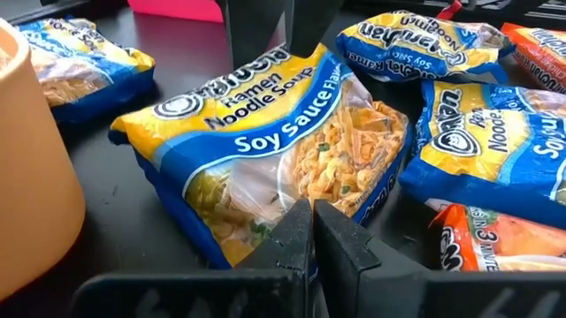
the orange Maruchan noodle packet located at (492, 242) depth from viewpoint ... 4.0 inches
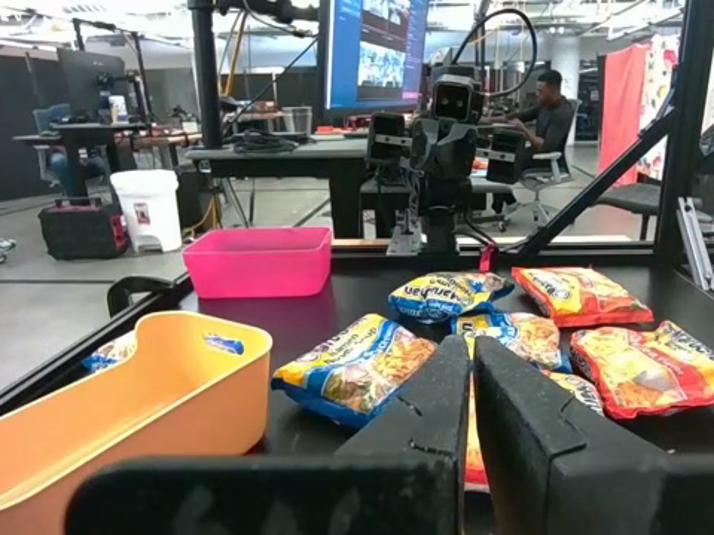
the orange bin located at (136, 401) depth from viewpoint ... 15.4 inches
